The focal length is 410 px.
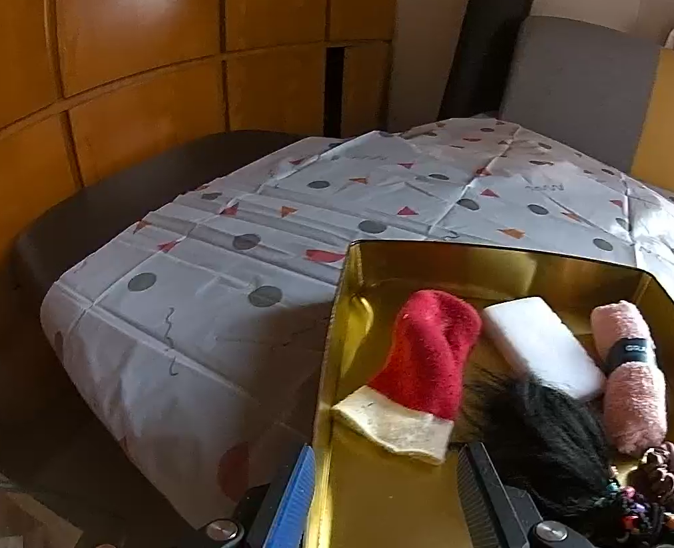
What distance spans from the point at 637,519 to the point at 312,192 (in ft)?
1.610

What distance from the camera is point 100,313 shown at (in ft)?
1.120

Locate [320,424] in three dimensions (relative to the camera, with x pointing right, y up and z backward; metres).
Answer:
(-0.009, -0.072, -0.189)

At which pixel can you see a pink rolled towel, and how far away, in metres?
(635,391), 0.199 metres

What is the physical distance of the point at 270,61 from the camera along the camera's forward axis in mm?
955

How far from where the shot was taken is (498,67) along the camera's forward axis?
3.323 feet

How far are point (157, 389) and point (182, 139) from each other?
72.1cm

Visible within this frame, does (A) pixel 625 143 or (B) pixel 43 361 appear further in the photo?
(A) pixel 625 143

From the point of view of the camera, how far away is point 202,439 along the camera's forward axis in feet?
0.773

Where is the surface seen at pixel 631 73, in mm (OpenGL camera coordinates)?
(704, 552, -746)

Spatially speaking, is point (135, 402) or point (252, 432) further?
point (135, 402)

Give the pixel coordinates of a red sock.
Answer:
[428, 365]

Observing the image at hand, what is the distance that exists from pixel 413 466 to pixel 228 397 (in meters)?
0.130

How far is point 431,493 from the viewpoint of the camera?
0.651 ft

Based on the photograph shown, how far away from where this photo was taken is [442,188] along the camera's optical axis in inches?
21.08

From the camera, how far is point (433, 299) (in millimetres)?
300

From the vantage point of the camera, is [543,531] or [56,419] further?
[56,419]

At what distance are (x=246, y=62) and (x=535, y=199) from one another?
0.748m

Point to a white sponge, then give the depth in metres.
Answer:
(541, 351), 0.252 metres

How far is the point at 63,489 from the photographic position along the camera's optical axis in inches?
23.58

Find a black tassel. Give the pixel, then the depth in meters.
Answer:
(535, 431), 0.191 meters
